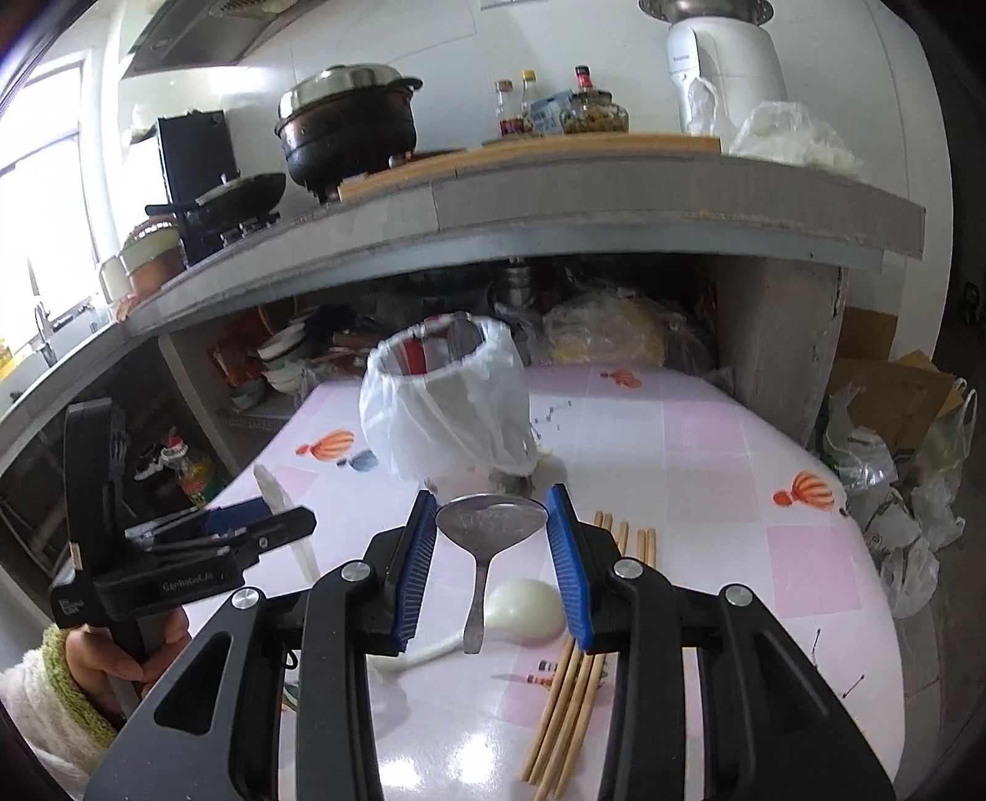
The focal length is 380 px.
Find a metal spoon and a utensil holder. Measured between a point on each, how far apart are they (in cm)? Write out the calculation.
Metal spoon: at (489, 530), depth ~ 11.9 cm
Utensil holder: at (447, 410), depth ~ 26.5 cm
Difference across the image ~ 4.8 cm
Depth difference = 26.5 - 11.9 = 14.6 cm
Straight-line distance = sqrt(difference across the image**2 + depth difference**2) = sqrt(4.8**2 + 14.6**2) = 15.4 cm
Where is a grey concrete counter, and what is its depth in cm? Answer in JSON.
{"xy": [554, 191], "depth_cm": 32.7}
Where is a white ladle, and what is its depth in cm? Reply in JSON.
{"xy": [524, 610], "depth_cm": 24.9}
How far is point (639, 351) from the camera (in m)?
0.526
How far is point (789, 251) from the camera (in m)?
0.307
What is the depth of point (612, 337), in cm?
52.8
